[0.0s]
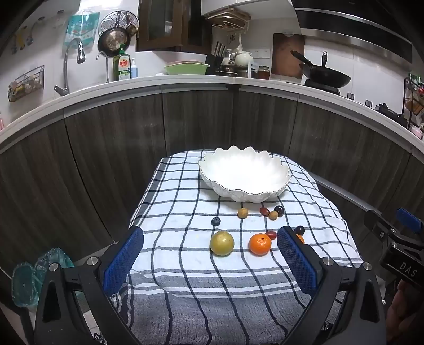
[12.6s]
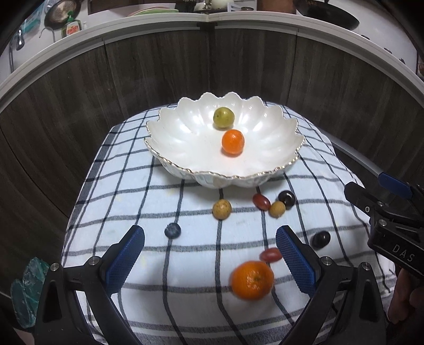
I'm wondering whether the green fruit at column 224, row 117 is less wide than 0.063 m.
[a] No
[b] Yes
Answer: b
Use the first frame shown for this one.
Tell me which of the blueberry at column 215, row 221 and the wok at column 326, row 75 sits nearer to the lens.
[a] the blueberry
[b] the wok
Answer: a
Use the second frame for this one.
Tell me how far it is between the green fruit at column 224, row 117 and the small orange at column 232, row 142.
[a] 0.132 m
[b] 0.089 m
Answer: b
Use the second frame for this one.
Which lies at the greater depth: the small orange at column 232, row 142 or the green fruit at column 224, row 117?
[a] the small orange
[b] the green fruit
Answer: b
